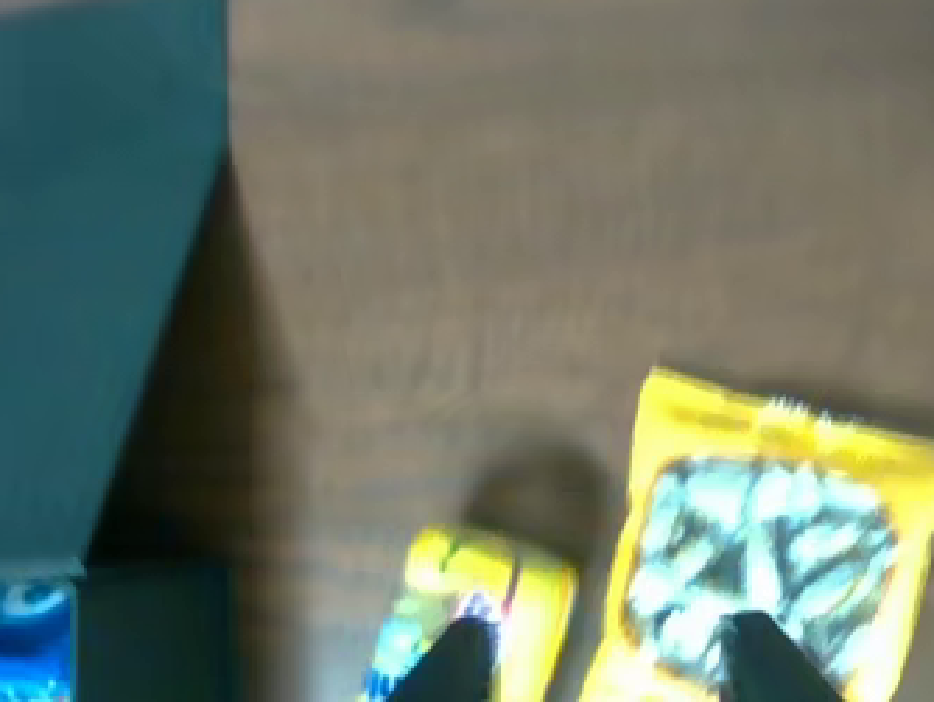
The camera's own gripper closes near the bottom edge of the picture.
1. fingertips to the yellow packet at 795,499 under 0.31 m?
Yes
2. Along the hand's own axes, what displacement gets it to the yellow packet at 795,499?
Right by 0.061 m; down by 0.090 m; forward by 0.169 m
